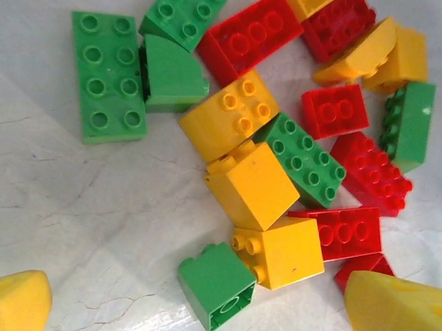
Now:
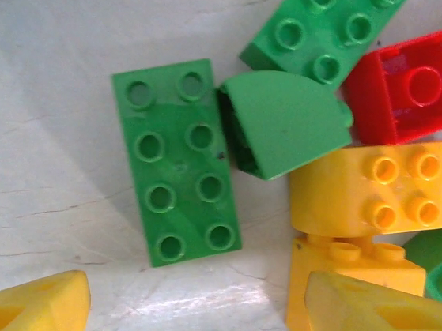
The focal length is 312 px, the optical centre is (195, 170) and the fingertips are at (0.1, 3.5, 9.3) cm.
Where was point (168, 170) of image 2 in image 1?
[103, 72]
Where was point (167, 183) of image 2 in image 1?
[102, 79]
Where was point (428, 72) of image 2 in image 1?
[238, 36]
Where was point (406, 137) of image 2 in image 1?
[241, 73]
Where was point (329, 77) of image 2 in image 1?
[191, 34]
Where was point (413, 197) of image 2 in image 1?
[253, 106]
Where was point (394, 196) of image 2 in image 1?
[244, 110]
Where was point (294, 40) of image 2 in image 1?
[169, 14]
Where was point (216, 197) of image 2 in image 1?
[132, 93]
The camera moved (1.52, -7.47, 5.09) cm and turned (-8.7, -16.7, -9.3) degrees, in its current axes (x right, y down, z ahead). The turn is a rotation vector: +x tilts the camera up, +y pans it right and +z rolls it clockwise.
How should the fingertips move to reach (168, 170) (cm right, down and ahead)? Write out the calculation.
Match in image 1: (103, 72)
Lens distortion: small
Without the rotation = (103, 72) rotated by (8.7, 16.7, 9.3) degrees = (215, 15)
Parallax in y = 15 - 170 = -155 px
Pixels from centre = 15 - 170 = -155 px
Depth = (focal length * move down - pixels from centre * move ahead) / parallax = (312 * (-7.47) - (-155) * 5.09) / (-155) = (-2330.64 - (-788.95)) / (-155) = -1541.69 / (-155) = 9.9 cm
Right of the camera = (x - centre x) * depth / focal length = (168 - 195) * 9.9 / 312 = -0.9 cm
Down from the camera = (y - centre y) * depth / focal length = (170 - 170) * 9.9 / 312 = 0.0 cm
From the fingertips = (right, down, depth) - fingertips = (-0.9, 0.0, 9.9) - (0.1, 3.5, 9.3) = (-1.0, -3.5, 0.6) cm
Between the fingers? no
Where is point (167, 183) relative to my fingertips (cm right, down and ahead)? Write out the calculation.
Match in image 1: (102, 79)
Lens distortion: small
Without the rotation = (102, 79) rotated by (8.7, 16.7, 9.3) degrees = (213, 22)
Parallax in y = 22 - 183 = -161 px
Pixels from centre = 22 - 170 = -148 px
Depth = (focal length * move down - pixels from centre * move ahead) / parallax = (312 * (-7.47) - (-148) * 5.09) / (-161) = (-2330.64 - (-753.32)) / (-161) = -1577.32 / (-161) = 9.8 cm
Right of the camera = (x - centre x) * depth / focal length = (167 - 195) * 9.8 / 312 = -0.9 cm
Down from the camera = (y - centre y) * depth / focal length = (183 - 170) * 9.8 / 312 = 0.4 cm
From the fingertips = (right, down, depth) - fingertips = (-0.9, 0.4, 9.8) - (0.1, 3.5, 9.3) = (-1.0, -3.1, 0.5) cm
Between the fingers? no
